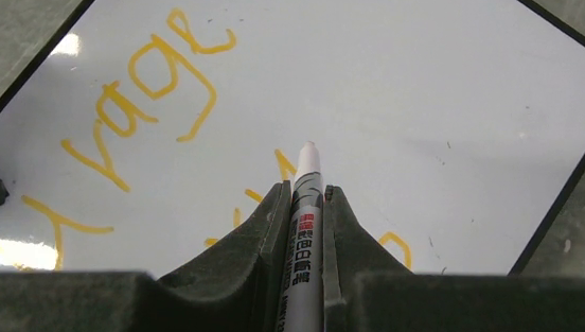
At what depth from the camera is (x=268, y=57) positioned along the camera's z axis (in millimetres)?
270

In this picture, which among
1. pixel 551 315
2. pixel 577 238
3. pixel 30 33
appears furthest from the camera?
pixel 30 33

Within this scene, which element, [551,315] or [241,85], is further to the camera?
[241,85]

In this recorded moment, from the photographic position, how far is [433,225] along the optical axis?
256mm

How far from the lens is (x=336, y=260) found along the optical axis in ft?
0.287

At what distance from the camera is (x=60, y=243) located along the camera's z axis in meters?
0.266

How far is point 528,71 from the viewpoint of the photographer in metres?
0.260

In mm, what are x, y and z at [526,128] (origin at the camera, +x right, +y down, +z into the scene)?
(136, -21, 256)

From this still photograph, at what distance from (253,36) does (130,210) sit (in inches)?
4.79

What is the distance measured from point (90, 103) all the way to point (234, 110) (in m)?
0.083

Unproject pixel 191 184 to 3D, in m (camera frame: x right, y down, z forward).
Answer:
(-0.057, 0.010, 0.266)

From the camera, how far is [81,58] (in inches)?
10.72

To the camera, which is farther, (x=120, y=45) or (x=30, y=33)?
(x=30, y=33)

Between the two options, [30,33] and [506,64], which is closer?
[506,64]

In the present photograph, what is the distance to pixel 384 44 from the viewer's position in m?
0.268

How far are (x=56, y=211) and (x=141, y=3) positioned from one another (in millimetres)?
128

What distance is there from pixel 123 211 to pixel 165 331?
9.33 inches

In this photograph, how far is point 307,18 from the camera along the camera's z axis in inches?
10.66

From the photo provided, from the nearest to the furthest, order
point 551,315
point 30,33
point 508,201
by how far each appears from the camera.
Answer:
point 551,315 < point 508,201 < point 30,33

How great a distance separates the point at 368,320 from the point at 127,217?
0.828 ft

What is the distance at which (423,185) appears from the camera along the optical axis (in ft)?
0.850

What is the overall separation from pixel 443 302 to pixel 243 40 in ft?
0.838

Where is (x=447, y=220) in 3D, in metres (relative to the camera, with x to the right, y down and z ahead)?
(0.088, 0.030, 0.256)
